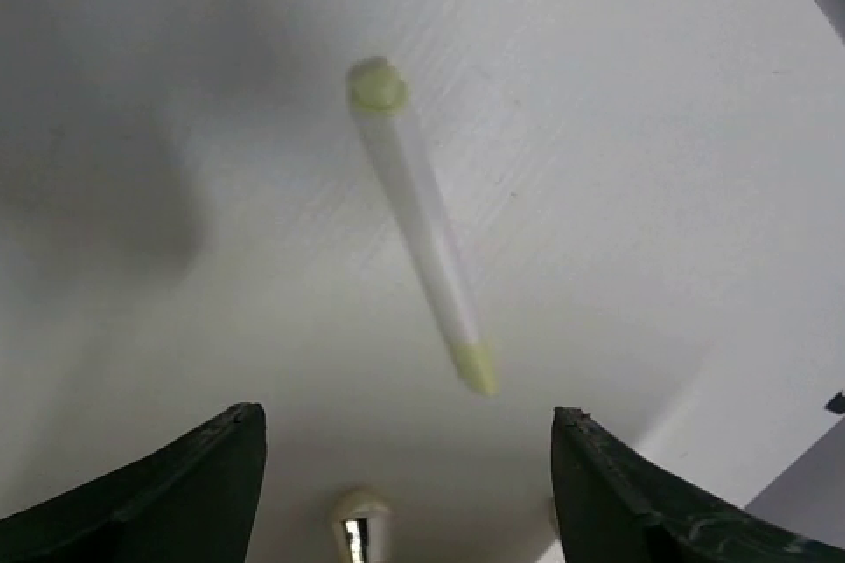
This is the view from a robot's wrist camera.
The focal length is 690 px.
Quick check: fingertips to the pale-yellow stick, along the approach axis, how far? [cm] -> 6.5 cm
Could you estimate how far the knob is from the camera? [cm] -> 25.5 cm
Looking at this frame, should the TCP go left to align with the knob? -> yes
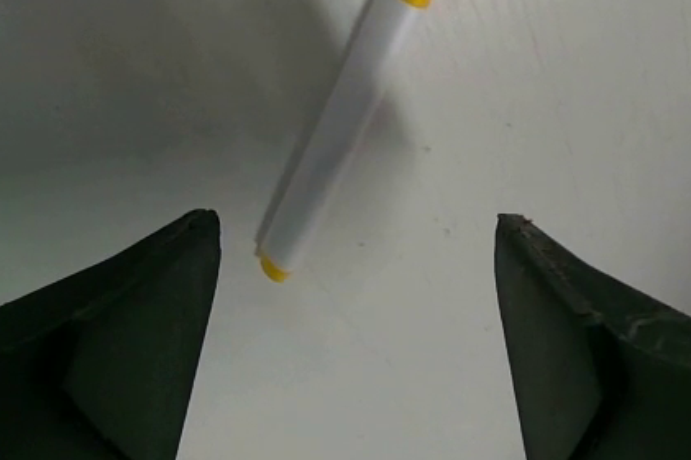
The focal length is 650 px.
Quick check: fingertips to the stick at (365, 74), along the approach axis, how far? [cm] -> 4.2 cm
